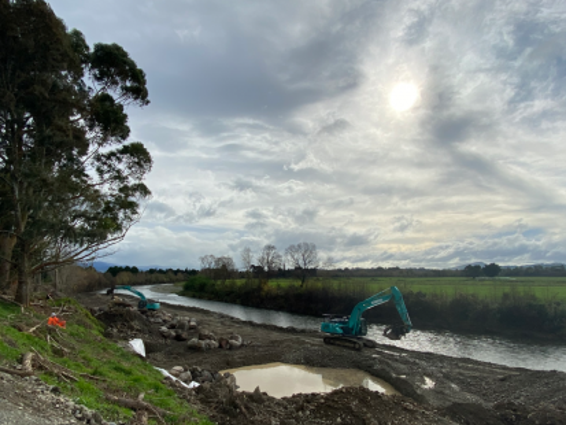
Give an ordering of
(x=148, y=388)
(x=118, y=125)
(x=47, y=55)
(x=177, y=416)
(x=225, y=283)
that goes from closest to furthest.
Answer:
(x=177, y=416)
(x=148, y=388)
(x=47, y=55)
(x=118, y=125)
(x=225, y=283)

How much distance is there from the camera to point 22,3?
14.9 metres

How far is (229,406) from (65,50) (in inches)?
610

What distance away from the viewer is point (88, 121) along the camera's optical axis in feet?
65.0

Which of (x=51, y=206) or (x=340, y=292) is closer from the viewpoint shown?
(x=51, y=206)

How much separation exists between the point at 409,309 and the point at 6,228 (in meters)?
35.6

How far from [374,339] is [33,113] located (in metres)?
25.7

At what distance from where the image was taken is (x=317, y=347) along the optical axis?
21.8 metres

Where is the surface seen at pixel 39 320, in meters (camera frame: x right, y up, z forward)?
(-8.90, -3.93, 13.50)

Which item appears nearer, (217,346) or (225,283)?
(217,346)

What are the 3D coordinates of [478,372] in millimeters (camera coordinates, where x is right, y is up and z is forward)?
(9437, -7750, 18743)

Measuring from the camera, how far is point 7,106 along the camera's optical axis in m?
14.9

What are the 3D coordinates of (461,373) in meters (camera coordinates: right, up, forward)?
(8.40, -7.65, 18.31)

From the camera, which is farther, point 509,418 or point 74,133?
point 74,133

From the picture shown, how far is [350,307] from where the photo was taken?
150ft

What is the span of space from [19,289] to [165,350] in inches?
321

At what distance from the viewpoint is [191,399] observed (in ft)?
32.6

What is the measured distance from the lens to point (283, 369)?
62.9 feet

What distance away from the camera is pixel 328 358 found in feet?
66.3

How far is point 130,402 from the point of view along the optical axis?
7.02 meters

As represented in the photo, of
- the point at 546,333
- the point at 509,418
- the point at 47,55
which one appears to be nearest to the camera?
the point at 509,418

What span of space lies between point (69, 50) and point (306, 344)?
1959cm

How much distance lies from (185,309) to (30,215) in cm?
3169
